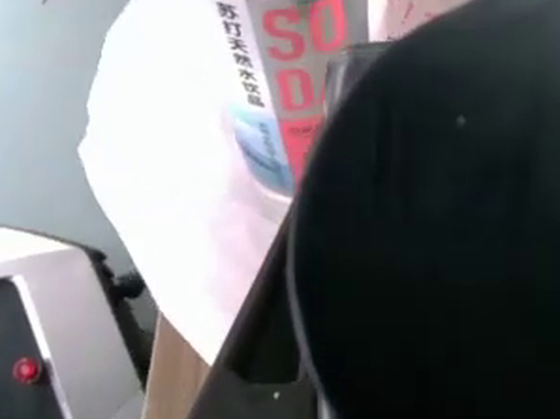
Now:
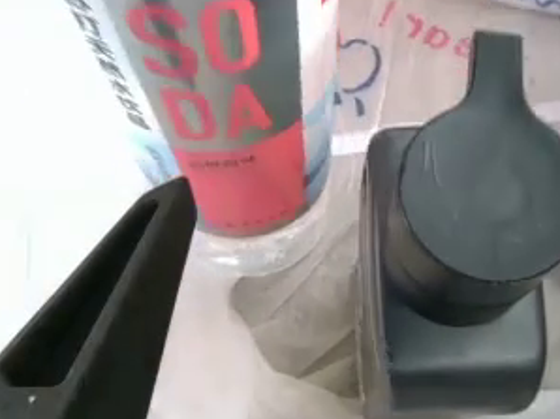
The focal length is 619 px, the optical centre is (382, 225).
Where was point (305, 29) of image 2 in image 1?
[371, 12]
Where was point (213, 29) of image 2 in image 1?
[317, 19]
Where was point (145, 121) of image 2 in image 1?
[261, 100]
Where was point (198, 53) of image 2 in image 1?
[306, 38]
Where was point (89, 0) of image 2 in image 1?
[237, 10]
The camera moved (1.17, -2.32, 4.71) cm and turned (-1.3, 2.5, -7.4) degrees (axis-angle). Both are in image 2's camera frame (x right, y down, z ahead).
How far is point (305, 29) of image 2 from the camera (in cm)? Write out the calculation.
Same point in image 1: (371, 12)
Lens distortion: small
With the camera's turn undone = (371, 12) rotated by (1.3, -2.5, 7.4) degrees = (373, -5)
Disparity in x = 373 - 305 = 68 px
Pixels from centre = 373 - 382 = -9 px
Depth = (focal length · move right - pixels from centre · move ahead) / disparity = (619 · 1.17 - (-9) · 4.71) / 68 = (724.23 - (-42.39)) / 68 = 766.62 / 68 = 11.3 cm
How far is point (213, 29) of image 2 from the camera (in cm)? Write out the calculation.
Same point in image 1: (317, 19)
Lens distortion: small
With the camera's turn undone = (317, 19) rotated by (1.3, -2.5, 7.4) degrees = (317, -6)
Disparity in x = 317 - 213 = 104 px
Pixels from centre = 317 - 382 = -65 px
Depth = (focal length · move right - pixels from centre · move ahead) / disparity = (619 · 1.17 - (-65) · 4.71) / 104 = (724.23 - (-306.15)) / 104 = 1030.38 / 104 = 9.9 cm
